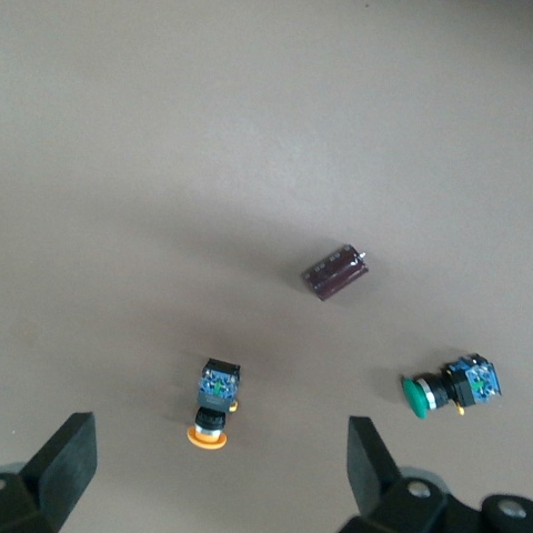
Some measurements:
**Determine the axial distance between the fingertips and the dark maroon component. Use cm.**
around 22.2 cm

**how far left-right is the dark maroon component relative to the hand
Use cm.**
right 8.2 cm

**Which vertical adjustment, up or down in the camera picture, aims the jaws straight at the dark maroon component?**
up

